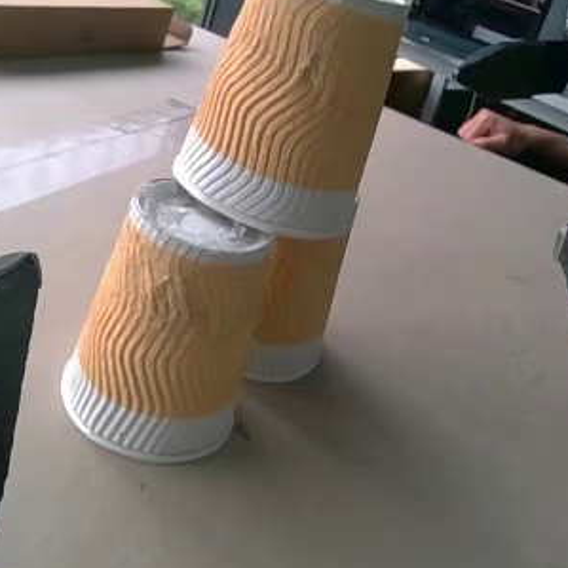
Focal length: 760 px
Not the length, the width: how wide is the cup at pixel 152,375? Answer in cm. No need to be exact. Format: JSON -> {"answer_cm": 6}
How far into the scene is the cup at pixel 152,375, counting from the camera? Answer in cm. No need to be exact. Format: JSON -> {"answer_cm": 25}
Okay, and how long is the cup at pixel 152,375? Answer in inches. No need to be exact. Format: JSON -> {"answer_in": 4}
